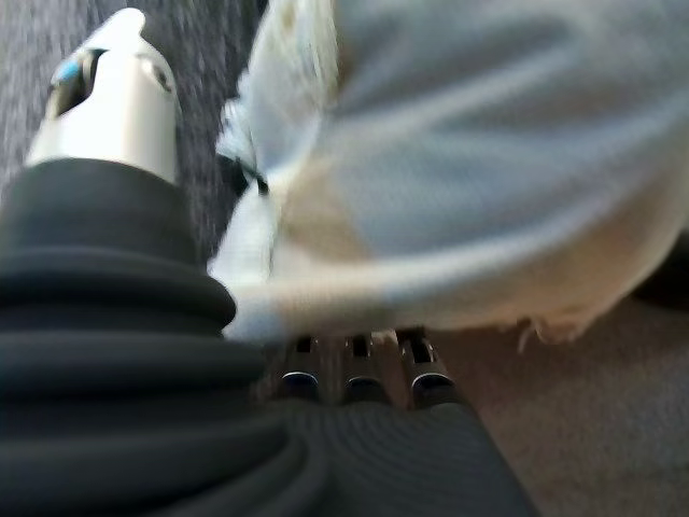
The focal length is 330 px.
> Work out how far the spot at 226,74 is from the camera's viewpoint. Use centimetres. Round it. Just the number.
16
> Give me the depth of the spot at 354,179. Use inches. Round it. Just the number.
4
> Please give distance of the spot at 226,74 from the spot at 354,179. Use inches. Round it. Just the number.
4
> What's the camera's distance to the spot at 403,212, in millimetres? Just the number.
100
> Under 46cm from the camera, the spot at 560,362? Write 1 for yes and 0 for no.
1
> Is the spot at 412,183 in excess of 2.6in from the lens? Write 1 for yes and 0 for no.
1
